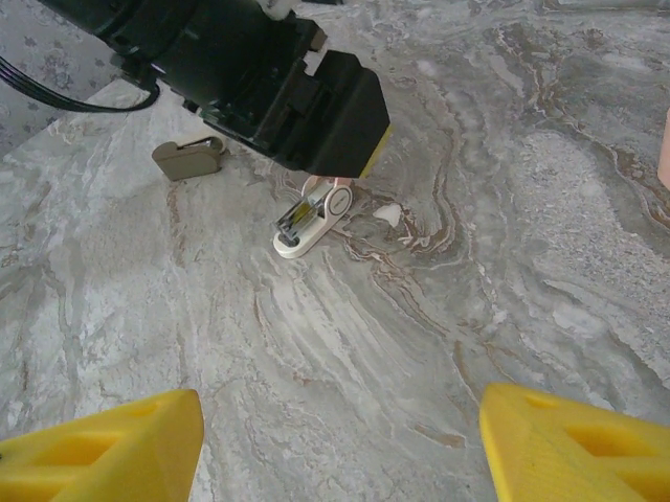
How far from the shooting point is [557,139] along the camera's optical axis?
0.935 ft

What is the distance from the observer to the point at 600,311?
0.685 ft

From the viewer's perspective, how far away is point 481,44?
0.379 metres

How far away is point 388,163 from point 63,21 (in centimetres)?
54.5

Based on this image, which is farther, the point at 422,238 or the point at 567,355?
the point at 422,238

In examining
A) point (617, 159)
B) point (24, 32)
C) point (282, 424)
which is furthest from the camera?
point (24, 32)

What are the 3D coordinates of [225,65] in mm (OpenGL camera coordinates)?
(-49, 83, -180)

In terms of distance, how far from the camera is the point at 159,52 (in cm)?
16.6

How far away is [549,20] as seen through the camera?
1.215 feet

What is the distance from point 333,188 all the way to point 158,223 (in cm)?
17.4

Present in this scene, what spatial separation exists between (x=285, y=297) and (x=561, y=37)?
0.325 meters

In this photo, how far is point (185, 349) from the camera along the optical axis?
0.270 m

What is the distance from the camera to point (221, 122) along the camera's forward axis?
199 mm

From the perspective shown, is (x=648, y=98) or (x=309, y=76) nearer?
(x=309, y=76)

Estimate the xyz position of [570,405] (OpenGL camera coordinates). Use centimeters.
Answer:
(4.5, -2.9, -7.7)

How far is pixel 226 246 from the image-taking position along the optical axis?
0.317 m

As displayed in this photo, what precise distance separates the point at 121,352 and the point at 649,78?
425 millimetres

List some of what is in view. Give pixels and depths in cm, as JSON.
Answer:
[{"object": "pink-capped stapler", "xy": [311, 222], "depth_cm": 29.0}, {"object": "table", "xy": [503, 209], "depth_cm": 26.3}]
